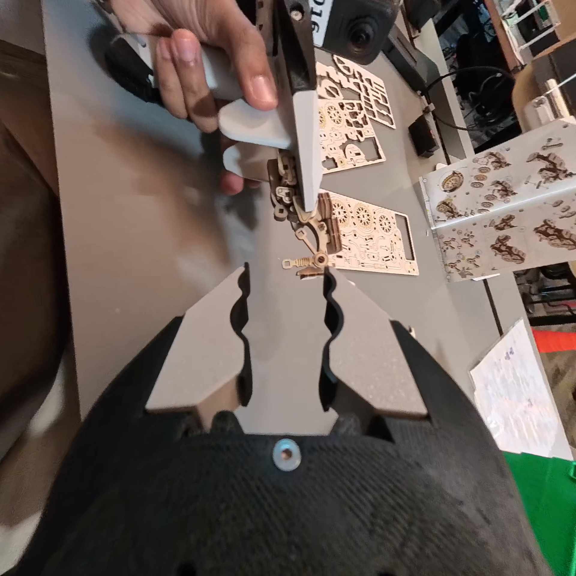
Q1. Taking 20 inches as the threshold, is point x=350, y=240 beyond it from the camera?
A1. No.

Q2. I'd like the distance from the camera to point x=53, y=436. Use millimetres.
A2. About 158 millimetres.

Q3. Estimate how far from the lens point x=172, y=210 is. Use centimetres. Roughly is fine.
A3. About 18 centimetres.

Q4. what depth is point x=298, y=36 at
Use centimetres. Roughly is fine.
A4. About 13 centimetres.

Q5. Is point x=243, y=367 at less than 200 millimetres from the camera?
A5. Yes.

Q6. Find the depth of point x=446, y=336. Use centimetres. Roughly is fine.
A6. About 34 centimetres.

